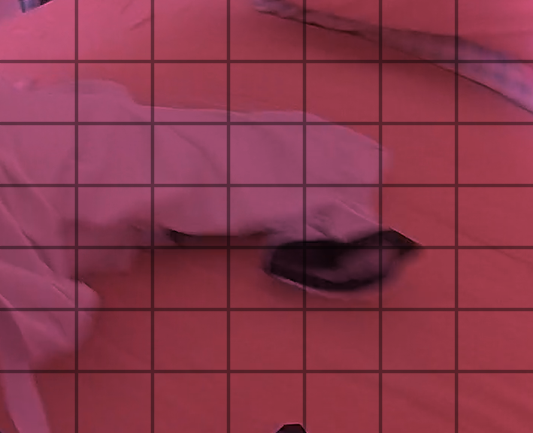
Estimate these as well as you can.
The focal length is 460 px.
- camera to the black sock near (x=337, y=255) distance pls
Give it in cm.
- 25.3 cm
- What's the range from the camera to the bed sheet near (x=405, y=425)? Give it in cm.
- 19.9 cm
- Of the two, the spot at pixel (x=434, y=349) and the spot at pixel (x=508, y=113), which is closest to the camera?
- The spot at pixel (x=434, y=349)
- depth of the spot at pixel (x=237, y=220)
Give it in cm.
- 26.3 cm
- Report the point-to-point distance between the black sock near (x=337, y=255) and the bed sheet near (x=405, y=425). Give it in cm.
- 9.7 cm
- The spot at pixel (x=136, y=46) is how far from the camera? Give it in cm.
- 54.9 cm
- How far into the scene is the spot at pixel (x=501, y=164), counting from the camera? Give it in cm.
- 40.3 cm
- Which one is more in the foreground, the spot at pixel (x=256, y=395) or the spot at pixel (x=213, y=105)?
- The spot at pixel (x=256, y=395)
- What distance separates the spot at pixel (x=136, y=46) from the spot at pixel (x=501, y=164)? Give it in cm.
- 43.7 cm
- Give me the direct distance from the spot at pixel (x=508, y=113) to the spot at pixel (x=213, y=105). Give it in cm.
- 35.5 cm
